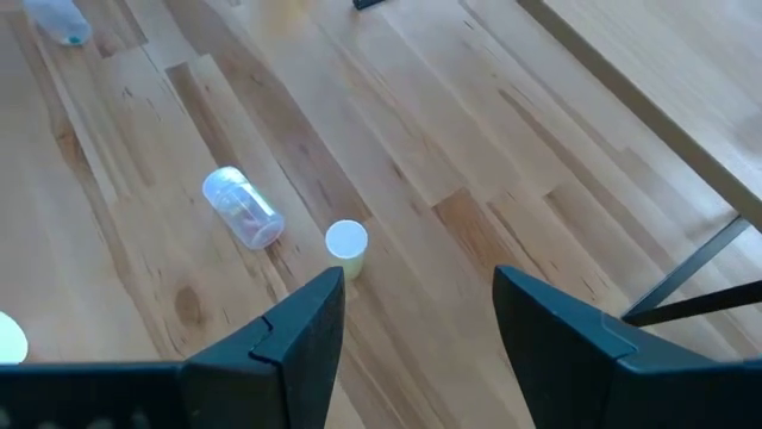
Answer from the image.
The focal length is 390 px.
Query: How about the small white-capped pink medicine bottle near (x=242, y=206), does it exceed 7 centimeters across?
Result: no
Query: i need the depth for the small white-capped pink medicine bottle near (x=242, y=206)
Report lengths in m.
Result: Close to 0.283 meters.
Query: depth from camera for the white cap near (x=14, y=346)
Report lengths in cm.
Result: Its depth is about 25.2 centimeters.
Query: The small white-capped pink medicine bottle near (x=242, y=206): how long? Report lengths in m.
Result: Estimated 0.068 meters.
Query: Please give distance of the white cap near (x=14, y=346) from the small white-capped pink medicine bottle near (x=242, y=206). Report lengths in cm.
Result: Approximately 17.0 centimeters.
